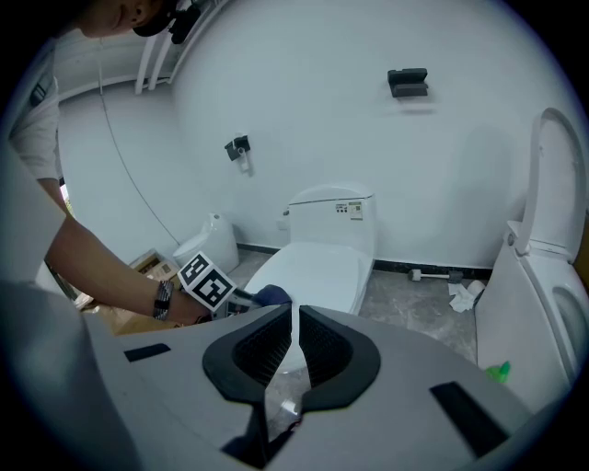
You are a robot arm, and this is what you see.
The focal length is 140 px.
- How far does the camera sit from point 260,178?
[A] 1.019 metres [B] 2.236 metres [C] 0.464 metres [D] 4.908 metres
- [A] 1.019 metres
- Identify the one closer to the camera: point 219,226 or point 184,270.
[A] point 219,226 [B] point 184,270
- [B] point 184,270
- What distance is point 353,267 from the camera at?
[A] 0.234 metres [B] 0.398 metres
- [B] 0.398 metres
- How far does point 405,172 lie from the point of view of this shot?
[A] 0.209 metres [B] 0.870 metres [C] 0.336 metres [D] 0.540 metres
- [D] 0.540 metres
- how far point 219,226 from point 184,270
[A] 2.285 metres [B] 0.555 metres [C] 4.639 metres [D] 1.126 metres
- [D] 1.126 metres
